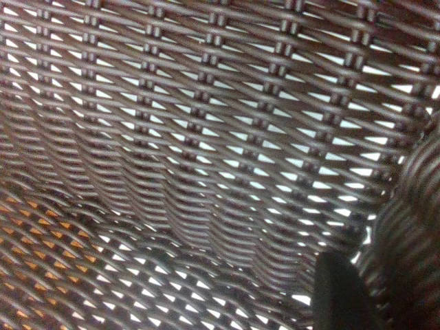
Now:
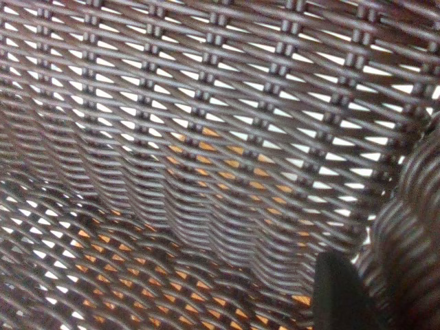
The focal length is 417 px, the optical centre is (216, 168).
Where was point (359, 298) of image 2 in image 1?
on the gripper
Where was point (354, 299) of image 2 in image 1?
on the gripper
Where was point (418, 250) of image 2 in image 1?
moved
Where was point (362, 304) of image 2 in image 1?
on the gripper
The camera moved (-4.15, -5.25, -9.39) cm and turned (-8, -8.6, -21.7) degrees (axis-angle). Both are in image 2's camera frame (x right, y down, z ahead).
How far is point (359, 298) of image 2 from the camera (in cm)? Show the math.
Same point in image 1: it moves with the camera, so can't triangulate
Depth ≈ 9.6 cm
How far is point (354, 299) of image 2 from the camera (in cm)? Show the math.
Same point in image 1: it moves with the camera, so can't triangulate
Depth ≈ 9.6 cm
